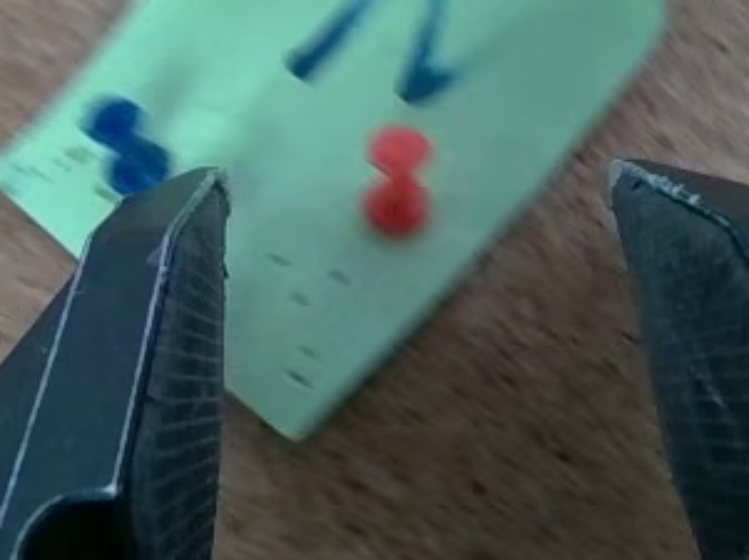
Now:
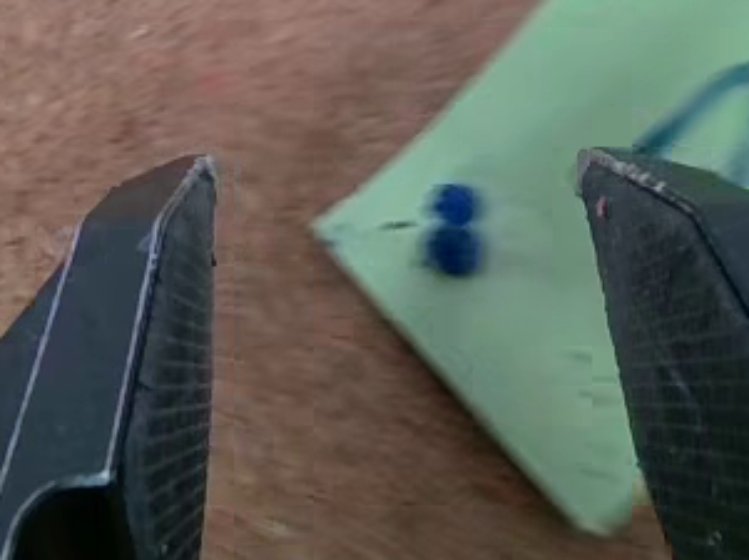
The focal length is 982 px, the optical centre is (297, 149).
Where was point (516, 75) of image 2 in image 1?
out of view
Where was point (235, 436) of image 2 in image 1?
out of view
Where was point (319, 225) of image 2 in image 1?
out of view
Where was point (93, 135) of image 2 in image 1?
out of view
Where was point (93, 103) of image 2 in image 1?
out of view
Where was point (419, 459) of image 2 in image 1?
hidden
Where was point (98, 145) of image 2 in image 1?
out of view
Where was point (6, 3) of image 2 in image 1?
out of view
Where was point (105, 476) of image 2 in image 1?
on the gripper
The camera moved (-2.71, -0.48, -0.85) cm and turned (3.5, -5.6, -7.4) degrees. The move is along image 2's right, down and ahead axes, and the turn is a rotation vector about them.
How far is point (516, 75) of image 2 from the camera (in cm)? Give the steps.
Same point in image 1: out of view, so can't triangulate
Estimated depth ~ 13.4 cm
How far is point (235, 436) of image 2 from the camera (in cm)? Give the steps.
Same point in image 1: out of view, so can't triangulate
Estimated depth ~ 11.3 cm
